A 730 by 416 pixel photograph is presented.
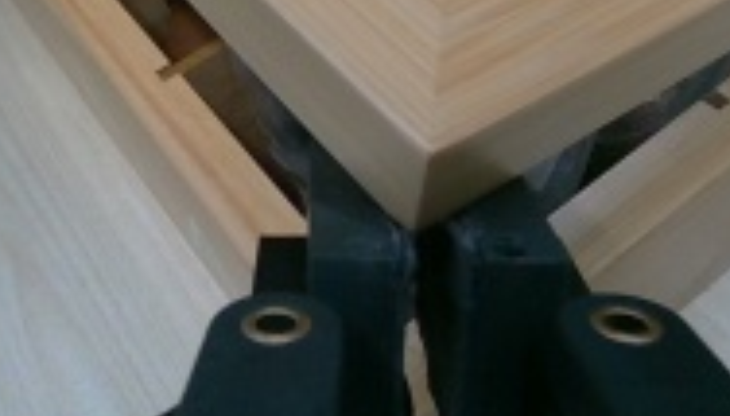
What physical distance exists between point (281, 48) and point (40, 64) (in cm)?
19.7

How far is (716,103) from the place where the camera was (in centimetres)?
14.5

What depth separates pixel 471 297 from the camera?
0.253ft

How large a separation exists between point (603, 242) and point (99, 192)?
15.9cm

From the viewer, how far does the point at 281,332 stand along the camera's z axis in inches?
2.86

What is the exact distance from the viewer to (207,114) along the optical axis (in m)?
0.151

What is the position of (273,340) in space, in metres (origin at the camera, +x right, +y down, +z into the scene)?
(-0.008, 0.011, 0.070)

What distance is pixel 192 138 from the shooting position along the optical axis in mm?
149

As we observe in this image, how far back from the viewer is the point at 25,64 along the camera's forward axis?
263 mm

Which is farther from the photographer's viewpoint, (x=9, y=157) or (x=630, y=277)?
(x=9, y=157)

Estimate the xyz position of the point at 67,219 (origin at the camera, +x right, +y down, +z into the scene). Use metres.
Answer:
(-0.083, 0.003, 0.232)

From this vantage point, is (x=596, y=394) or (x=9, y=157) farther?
(x=9, y=157)

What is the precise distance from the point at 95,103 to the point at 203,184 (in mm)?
98

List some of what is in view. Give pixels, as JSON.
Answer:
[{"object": "lid", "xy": [432, 33]}]

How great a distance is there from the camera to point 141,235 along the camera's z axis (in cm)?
22.7

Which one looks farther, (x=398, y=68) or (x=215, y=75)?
(x=215, y=75)

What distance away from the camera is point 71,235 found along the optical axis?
0.229 metres

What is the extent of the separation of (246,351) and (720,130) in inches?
4.01
